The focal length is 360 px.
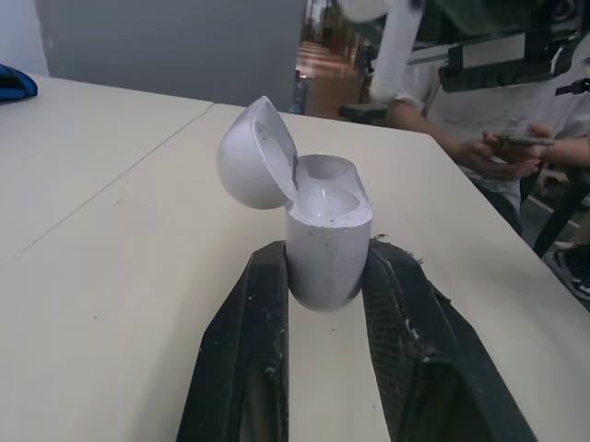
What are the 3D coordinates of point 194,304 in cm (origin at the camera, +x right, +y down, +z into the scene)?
(-6.0, 5.0, 21.8)

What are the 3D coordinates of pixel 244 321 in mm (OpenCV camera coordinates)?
(-9, 18, 65)

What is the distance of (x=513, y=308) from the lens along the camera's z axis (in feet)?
0.84

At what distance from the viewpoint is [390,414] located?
0.233 ft

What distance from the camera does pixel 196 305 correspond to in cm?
21.8

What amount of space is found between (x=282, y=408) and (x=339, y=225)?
0.120 ft

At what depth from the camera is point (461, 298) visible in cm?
25.8

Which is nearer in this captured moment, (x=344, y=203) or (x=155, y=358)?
(x=344, y=203)

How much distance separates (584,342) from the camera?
0.23 meters

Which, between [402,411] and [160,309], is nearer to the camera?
[402,411]

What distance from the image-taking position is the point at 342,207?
0.268 feet

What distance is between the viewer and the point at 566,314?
0.26 m

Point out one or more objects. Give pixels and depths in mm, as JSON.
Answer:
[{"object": "open glossy white earbud case", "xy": [324, 239], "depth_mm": 78}]

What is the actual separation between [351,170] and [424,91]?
3.353ft

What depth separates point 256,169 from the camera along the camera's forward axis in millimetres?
78

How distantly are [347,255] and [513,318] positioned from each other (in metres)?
0.23

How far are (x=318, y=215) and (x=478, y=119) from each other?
107.9 cm

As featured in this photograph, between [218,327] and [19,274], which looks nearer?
[218,327]
